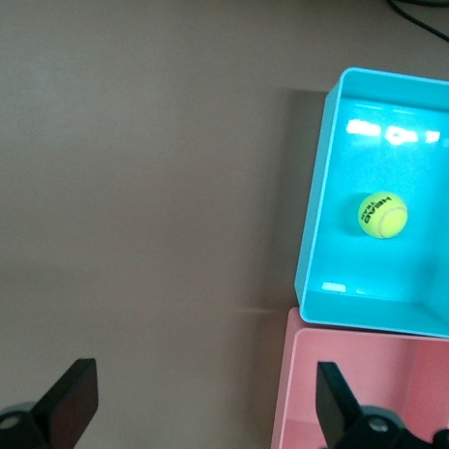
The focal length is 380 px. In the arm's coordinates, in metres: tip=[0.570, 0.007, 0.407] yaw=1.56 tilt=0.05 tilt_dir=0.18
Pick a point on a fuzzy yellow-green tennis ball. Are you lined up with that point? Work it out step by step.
Fuzzy yellow-green tennis ball: at (383, 215)
Going straight down, the gripper lands at: (221, 228)
Error right in the image ≈ 0.220 m
Error up in the image ≈ 0.024 m
Image right, in the arm's axes = (cos(yaw), sin(yaw)) = (cos(1.56), sin(1.56)) = (0.011, 1.000)
Image up, in the arm's axes = (-sin(yaw), cos(yaw)) = (-1.000, 0.011)
Move = error right × image right + error up × image up = 0.220 × (0.011, 1.000) + 0.024 × (-1.000, 0.011) = (-0.022, 0.220) m
Target = tip + move = (0.570, 0.007) + (-0.022, 0.220) = (0.548, 0.227) m
Distance to move = √((-0.022)² + 0.220²) = 0.221 m
Lined up (within 0.02 m)? 0.221 ≥ 0.02, so no
